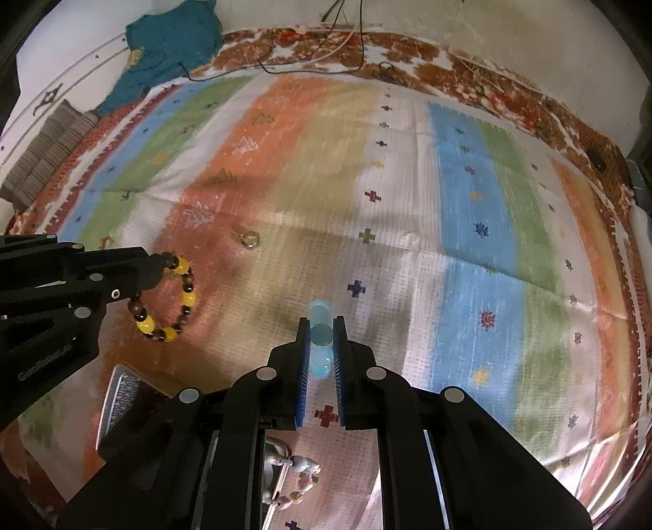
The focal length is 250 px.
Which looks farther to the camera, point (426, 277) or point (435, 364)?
point (426, 277)

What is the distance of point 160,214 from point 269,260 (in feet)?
0.53

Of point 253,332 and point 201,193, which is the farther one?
point 201,193

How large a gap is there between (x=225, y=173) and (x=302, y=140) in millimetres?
116

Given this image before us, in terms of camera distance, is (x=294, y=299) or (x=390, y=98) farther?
(x=390, y=98)

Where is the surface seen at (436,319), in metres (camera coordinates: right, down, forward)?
(0.104, 0.049, 0.214)

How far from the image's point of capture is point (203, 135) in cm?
33.1

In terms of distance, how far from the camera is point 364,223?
25.5 centimetres

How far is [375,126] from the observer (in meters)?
0.34

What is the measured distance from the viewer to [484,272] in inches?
9.12

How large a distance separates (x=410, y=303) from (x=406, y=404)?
0.17 metres

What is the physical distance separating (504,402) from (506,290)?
0.397 ft

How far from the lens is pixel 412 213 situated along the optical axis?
266 mm

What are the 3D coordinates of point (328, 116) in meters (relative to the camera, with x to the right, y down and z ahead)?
(0.005, -0.240, 0.351)

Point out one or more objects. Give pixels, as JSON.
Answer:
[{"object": "dark tray", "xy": [122, 404]}, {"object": "light blue bead bracelet", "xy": [320, 332]}, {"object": "beige bead bracelet", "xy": [301, 477]}]

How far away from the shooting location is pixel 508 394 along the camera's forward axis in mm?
179

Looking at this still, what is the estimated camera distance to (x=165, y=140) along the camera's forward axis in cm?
33.4

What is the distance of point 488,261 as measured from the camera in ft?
0.79
